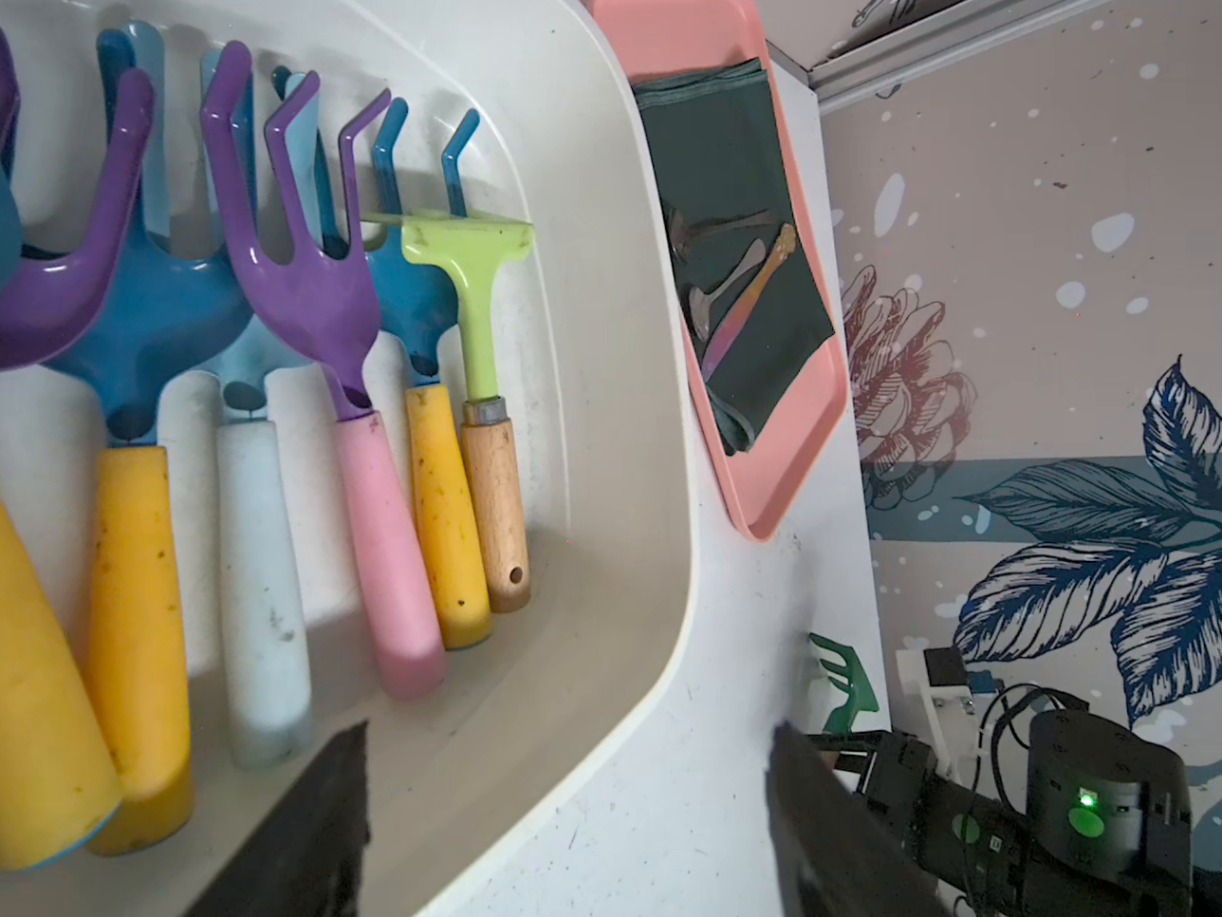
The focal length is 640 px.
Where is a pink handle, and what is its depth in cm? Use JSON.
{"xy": [392, 572], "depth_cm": 23.3}
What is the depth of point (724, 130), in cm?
50.6
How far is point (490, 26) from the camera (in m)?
0.260
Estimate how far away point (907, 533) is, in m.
0.749
